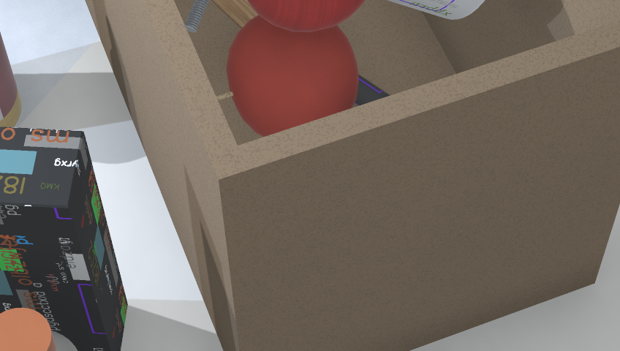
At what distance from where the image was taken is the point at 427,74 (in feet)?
2.827

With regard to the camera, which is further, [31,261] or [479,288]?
[479,288]

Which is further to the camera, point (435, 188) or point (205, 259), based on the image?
point (205, 259)

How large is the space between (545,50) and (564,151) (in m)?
0.071

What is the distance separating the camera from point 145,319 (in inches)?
30.69

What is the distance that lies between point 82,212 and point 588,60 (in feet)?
0.761

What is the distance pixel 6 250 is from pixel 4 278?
2.8cm

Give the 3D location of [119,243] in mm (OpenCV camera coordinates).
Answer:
(-105, 37, 805)

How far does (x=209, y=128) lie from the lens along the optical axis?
0.579 metres

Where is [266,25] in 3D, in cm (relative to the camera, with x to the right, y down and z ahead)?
(-2.3, -7.8, 75.7)

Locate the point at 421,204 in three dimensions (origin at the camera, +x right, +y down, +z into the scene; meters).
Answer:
(0.049, 0.013, 0.643)

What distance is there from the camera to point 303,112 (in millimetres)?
752

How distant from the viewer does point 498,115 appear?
1.989ft

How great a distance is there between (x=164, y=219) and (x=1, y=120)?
11.2 centimetres

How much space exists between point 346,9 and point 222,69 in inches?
6.44

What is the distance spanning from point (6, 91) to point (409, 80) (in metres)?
0.232

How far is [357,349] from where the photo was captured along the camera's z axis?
0.742 meters

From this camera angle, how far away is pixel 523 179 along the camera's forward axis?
0.660 metres

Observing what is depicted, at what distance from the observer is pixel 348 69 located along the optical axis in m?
0.760

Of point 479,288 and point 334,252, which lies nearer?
point 334,252

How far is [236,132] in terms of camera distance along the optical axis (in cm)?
84.1
